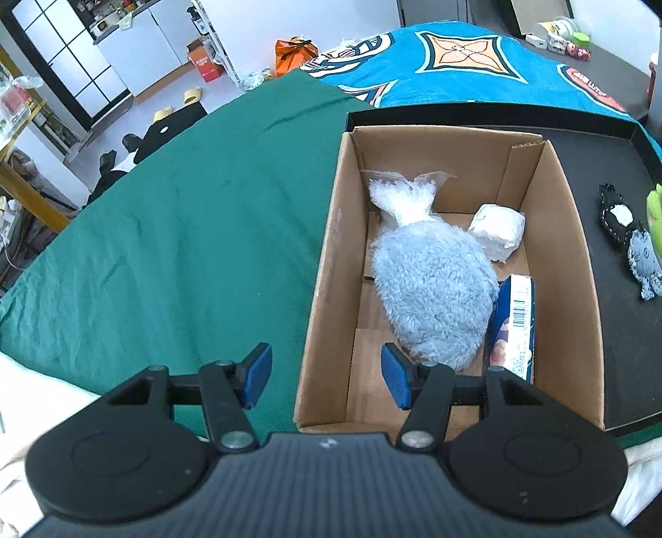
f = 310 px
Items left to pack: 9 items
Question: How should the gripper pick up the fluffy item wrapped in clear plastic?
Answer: Gently, by its soft body

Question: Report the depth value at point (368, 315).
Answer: About 23.1 cm

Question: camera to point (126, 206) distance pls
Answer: About 43.3 cm

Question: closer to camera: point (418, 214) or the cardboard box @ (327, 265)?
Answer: The cardboard box @ (327, 265)

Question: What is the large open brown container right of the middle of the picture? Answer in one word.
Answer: Box

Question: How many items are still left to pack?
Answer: There are 9 items left to pack.

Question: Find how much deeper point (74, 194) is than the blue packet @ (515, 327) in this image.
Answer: About 105.6 cm

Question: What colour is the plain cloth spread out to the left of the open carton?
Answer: Dark green

